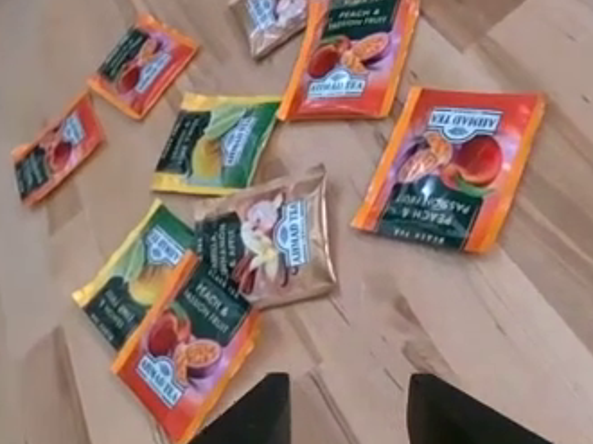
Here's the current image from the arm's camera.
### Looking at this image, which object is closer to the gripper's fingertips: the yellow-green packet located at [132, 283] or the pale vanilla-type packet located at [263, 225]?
the pale vanilla-type packet

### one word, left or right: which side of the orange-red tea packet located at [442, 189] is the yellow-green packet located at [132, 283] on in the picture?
left

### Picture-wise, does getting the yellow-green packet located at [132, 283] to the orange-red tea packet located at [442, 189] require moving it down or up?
up

